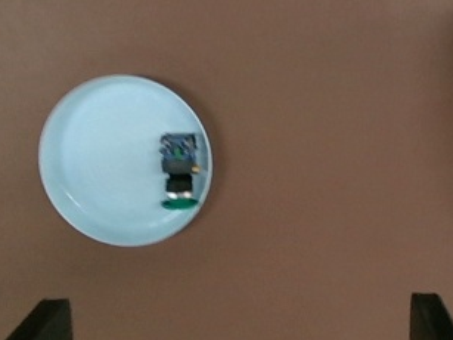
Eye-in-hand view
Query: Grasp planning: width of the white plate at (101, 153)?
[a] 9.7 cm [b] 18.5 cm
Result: [b] 18.5 cm
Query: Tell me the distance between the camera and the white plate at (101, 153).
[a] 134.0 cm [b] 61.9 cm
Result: [b] 61.9 cm
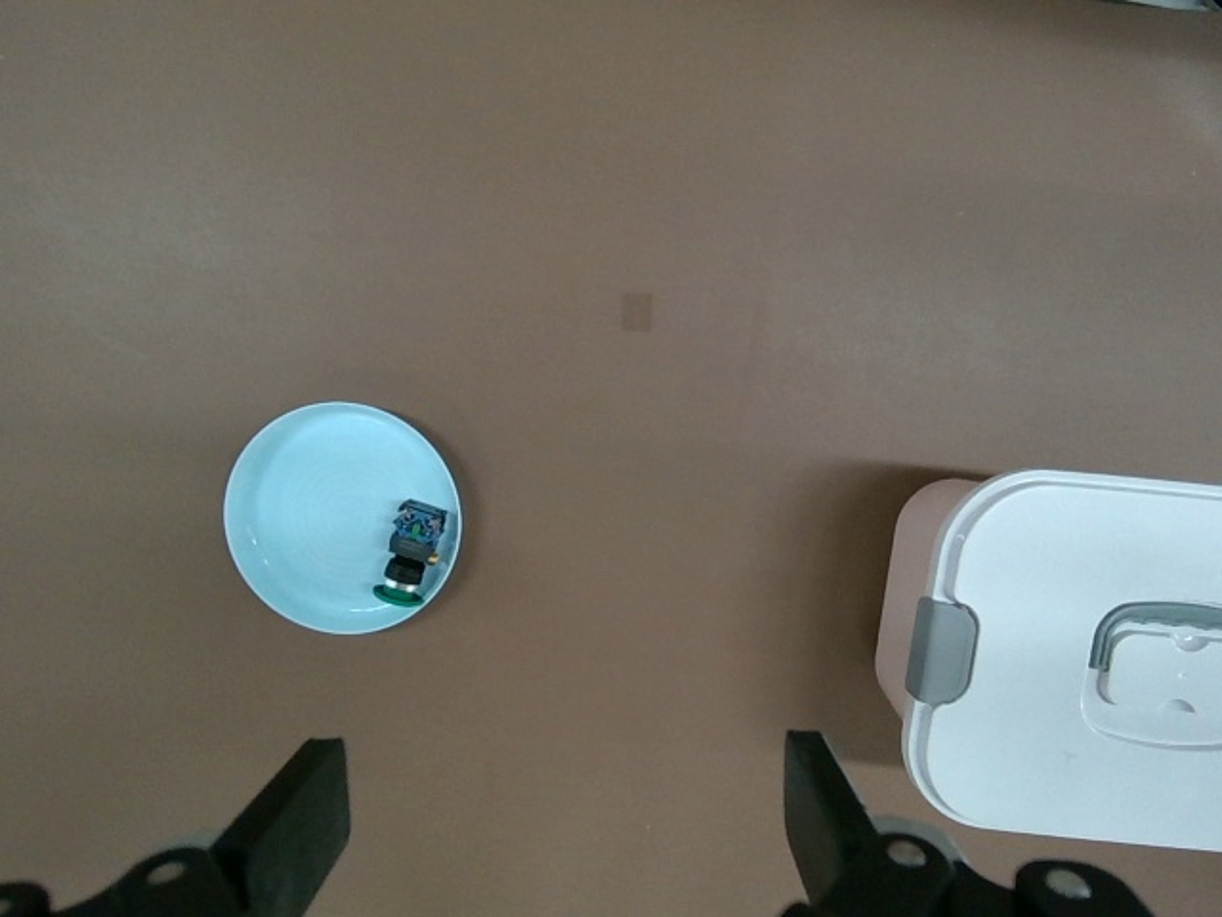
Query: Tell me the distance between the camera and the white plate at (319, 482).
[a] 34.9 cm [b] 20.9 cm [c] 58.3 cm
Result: [c] 58.3 cm
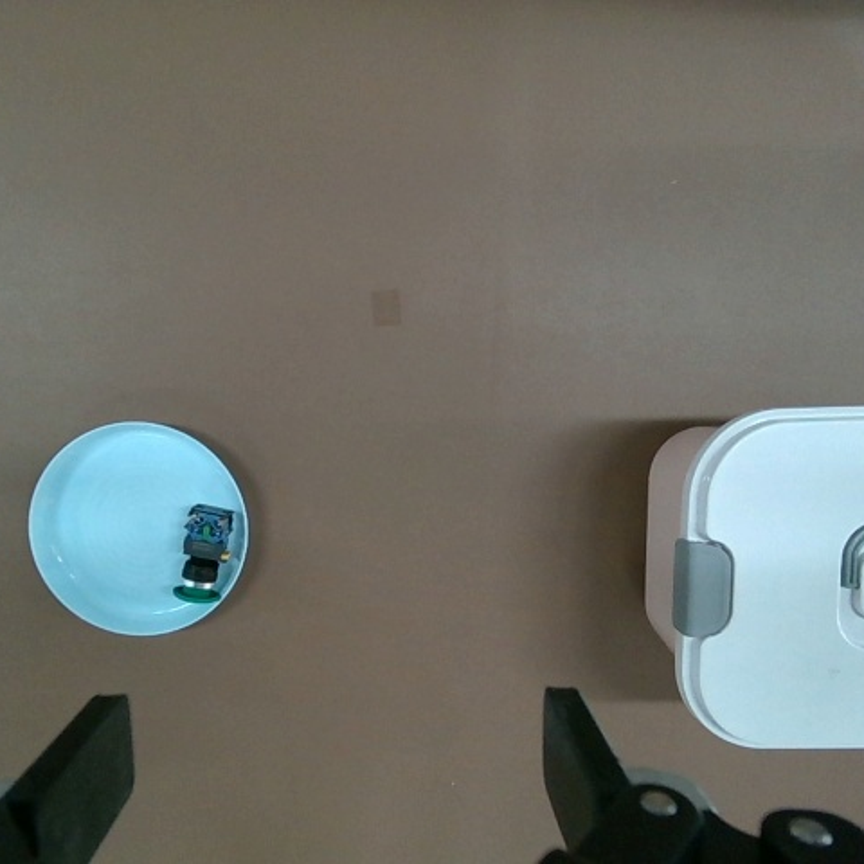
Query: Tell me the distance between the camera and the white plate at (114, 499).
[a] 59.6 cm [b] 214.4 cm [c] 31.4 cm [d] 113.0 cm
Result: [a] 59.6 cm
